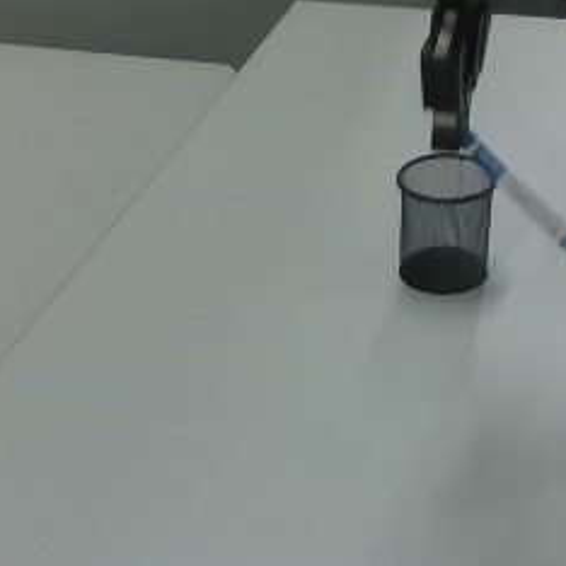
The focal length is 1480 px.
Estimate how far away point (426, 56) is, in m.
1.004
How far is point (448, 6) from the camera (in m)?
1.006
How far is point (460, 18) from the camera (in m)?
1.005
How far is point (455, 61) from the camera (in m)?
1.000
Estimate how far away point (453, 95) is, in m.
1.032
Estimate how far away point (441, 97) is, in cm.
104.3
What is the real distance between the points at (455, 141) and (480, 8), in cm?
9.6
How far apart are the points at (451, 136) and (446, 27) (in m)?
0.092
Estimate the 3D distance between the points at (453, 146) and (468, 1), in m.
0.115
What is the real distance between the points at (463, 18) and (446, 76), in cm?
4.0
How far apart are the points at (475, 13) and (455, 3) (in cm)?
2.8
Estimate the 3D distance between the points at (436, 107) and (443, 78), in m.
0.049
